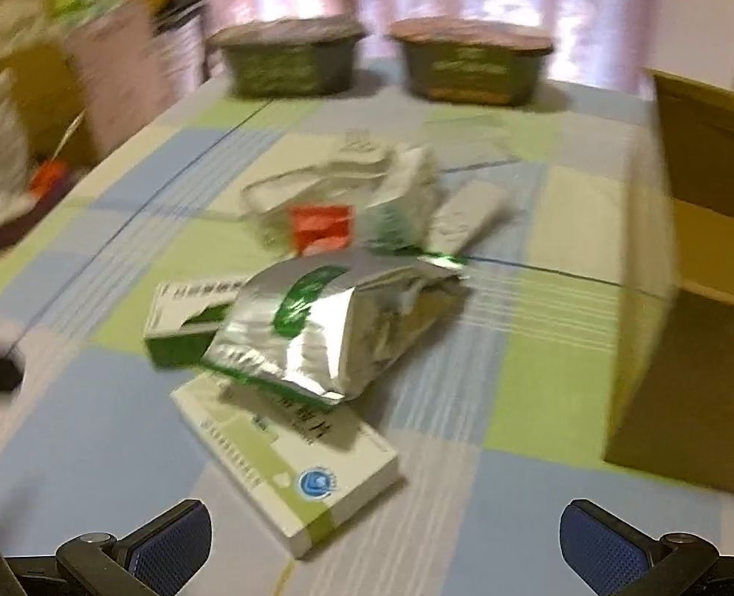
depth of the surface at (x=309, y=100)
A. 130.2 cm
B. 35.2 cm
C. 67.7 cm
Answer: C
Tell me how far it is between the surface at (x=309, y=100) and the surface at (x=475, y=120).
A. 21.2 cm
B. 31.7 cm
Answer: A
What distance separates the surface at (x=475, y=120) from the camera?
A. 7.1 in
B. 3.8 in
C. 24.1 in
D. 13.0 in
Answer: C
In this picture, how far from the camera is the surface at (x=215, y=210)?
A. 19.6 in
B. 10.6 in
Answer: A
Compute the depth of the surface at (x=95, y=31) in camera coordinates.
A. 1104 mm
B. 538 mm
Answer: A
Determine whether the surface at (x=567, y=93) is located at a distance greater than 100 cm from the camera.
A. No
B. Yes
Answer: A
